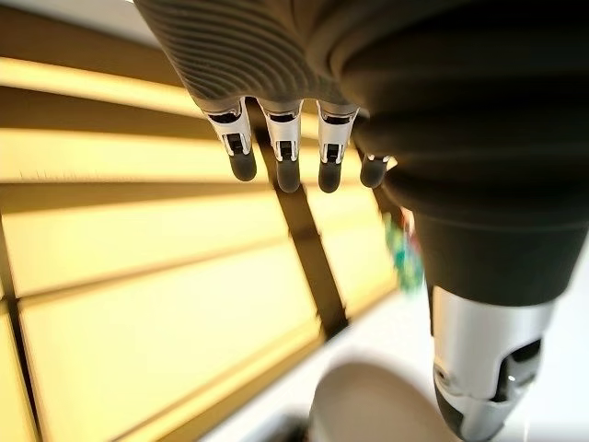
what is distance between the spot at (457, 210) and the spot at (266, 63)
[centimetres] 6.5
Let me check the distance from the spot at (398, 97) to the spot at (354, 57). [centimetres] 1.3
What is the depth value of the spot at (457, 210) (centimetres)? 6.8
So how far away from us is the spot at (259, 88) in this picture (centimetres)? 9.5
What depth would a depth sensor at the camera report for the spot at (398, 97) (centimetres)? 6.2
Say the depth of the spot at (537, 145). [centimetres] 5.4
